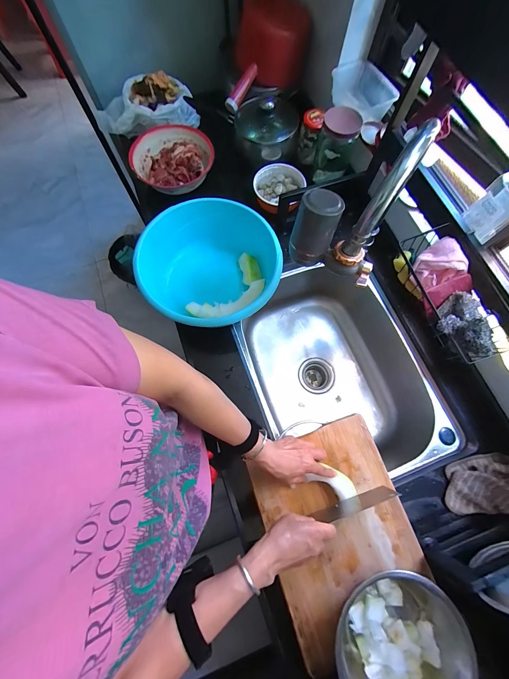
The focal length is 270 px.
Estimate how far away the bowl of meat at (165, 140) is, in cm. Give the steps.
Endpoints: (128, 158), (214, 158)
Physical size ≈ 24.4 cm
Apparent size = 214 - 128 = 86 px
Depth = focal length * physical size / apparent size = 270 * 24.4 / 86 = 76.6 cm
